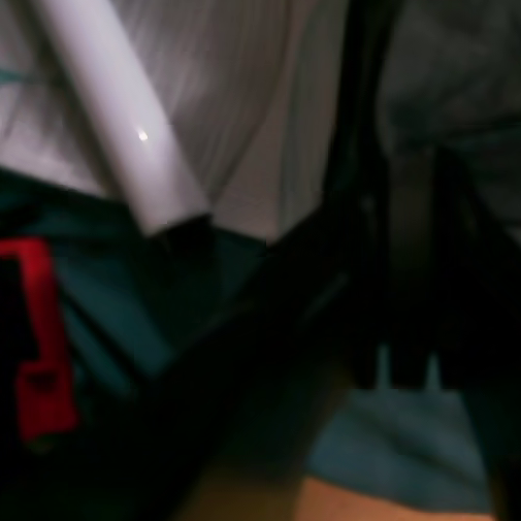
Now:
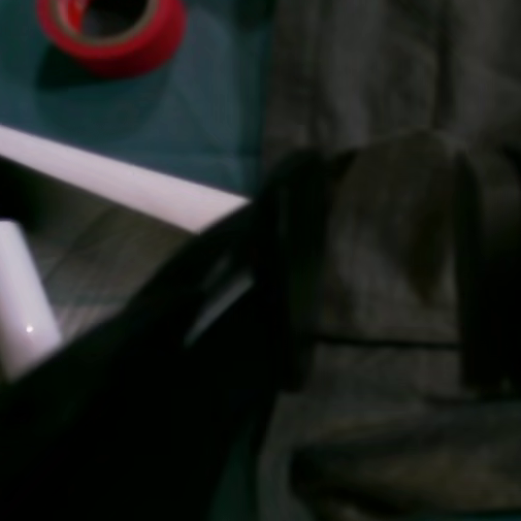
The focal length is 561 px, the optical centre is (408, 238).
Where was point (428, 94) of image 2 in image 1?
out of view
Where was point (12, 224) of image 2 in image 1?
out of view
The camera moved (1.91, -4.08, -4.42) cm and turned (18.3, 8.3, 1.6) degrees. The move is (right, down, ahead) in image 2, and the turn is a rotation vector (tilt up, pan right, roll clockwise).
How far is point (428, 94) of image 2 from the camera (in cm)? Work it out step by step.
In image 1: out of view, so can't triangulate
Estimated depth: about 21.3 cm
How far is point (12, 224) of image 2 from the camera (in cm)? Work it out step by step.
In image 1: out of view, so can't triangulate
Estimated depth: about 19.0 cm
